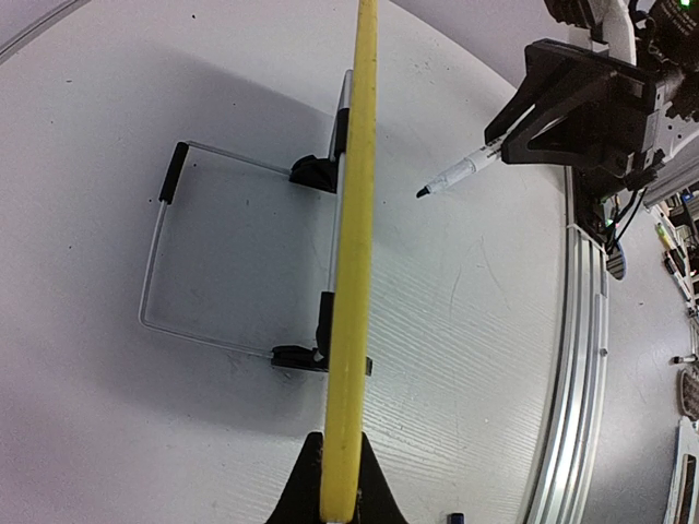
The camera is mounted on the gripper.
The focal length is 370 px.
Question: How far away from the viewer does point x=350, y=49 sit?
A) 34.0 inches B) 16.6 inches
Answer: B

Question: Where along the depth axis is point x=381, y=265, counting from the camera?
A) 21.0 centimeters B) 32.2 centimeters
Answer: B

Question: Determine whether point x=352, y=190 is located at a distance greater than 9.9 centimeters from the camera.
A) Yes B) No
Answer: B

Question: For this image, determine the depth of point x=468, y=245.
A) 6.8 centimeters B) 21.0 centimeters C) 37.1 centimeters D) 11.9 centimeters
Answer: C

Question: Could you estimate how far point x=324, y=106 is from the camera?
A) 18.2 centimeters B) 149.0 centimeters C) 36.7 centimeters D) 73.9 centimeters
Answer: C

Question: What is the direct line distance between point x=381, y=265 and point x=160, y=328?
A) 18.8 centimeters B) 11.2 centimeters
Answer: A

